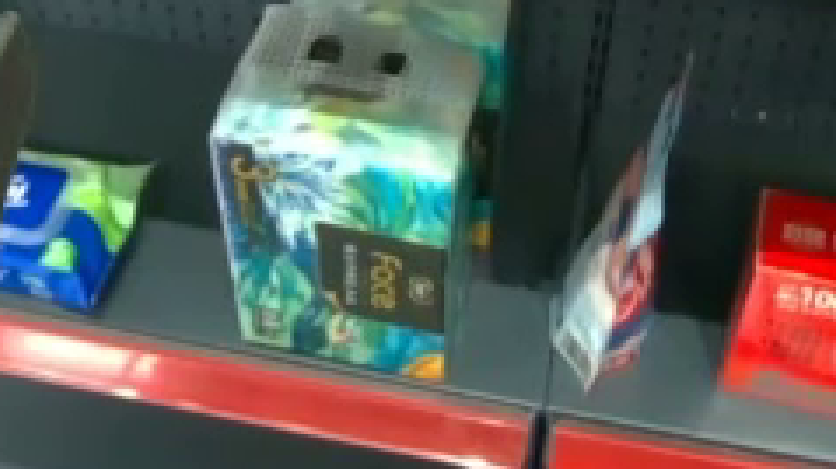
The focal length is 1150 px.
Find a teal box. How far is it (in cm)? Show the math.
Position in the image: (344, 117)
Endpoints: (213, 171), (466, 207)
Span in the image = sqrt((466 - 213)^2 + (207 - 171)^2) = 256 px
True span ≈ 13.9 cm
Depth = focal length * true span / span in the image = 1150 * 13.9 / 256 = 62.4 cm
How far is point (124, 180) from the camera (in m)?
0.795
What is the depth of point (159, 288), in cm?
75.4
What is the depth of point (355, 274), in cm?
65.6
